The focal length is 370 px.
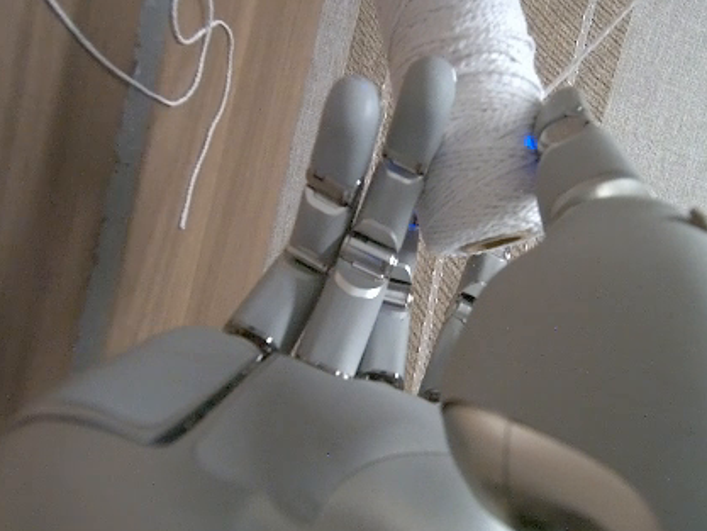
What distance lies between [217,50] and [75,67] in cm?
11.6

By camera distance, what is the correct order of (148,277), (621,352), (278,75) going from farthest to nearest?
(278,75), (148,277), (621,352)

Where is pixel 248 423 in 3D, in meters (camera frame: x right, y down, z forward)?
(-0.017, 0.024, 0.064)

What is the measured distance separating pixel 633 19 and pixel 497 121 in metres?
0.50

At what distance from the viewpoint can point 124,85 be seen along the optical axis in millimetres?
190

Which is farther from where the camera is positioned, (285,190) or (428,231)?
(285,190)

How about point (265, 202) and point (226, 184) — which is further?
point (265, 202)

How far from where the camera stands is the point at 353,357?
0.10 m

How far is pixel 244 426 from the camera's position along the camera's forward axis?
6.3 centimetres

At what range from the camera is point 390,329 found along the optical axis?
0.12 metres

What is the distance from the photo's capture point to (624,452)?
0.04 m

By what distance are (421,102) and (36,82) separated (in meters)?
0.14

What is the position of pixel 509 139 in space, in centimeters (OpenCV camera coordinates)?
(4.5, -3.3, 10.3)

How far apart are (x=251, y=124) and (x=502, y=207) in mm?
285

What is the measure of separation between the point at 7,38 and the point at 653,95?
573mm

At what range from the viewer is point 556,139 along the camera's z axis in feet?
0.31

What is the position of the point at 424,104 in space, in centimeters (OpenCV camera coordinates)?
(1.9, -3.9, 9.9)

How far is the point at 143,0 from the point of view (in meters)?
0.19

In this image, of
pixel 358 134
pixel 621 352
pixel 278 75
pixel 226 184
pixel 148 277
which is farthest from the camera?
pixel 278 75

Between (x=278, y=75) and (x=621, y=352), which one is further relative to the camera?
(x=278, y=75)

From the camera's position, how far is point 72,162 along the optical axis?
0.561 ft

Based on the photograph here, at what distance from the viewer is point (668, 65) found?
426 millimetres

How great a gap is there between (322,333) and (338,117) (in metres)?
0.05
